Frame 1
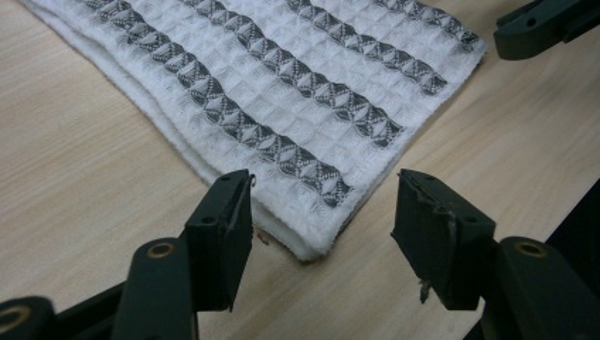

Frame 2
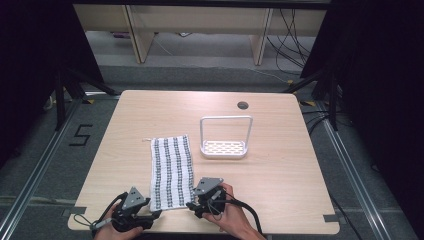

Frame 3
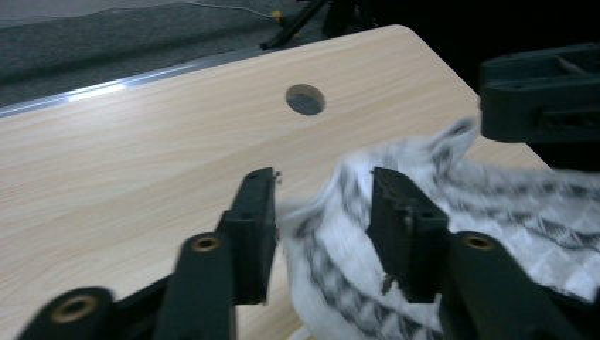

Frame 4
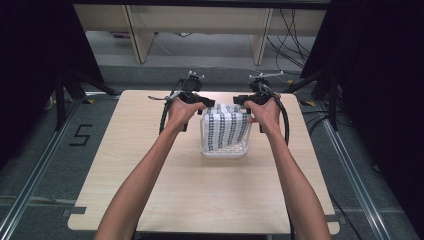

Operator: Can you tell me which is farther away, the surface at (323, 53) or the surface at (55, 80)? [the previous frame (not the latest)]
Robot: The surface at (55, 80).
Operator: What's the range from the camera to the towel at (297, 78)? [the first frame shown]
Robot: 14.3 cm.
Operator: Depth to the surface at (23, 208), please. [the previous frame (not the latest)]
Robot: 24.5 cm.
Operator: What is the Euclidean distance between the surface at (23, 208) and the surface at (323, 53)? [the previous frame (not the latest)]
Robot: 36.4 cm.
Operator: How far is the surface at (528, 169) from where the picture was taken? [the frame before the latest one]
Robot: 39.1 cm.
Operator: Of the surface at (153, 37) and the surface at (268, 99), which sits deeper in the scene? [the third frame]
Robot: The surface at (153, 37).
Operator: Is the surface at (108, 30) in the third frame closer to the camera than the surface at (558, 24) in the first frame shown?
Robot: No.
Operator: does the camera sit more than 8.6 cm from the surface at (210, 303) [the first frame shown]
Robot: No.
